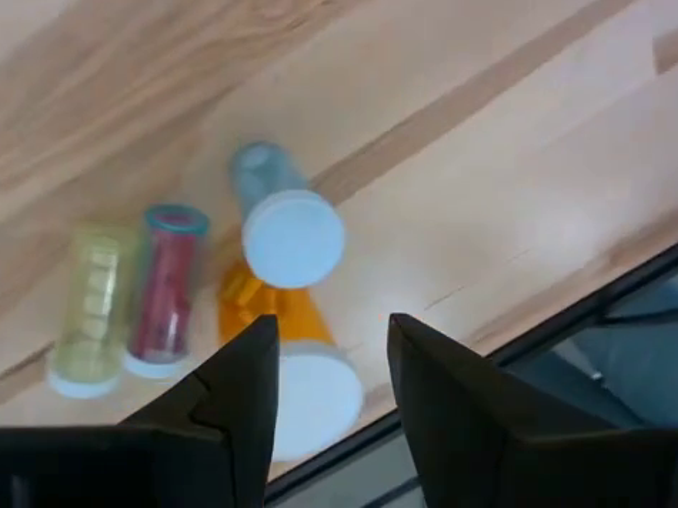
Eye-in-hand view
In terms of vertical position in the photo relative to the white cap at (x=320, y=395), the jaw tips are further up.
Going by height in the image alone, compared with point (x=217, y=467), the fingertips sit higher.
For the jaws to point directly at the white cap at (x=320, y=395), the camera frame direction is down.
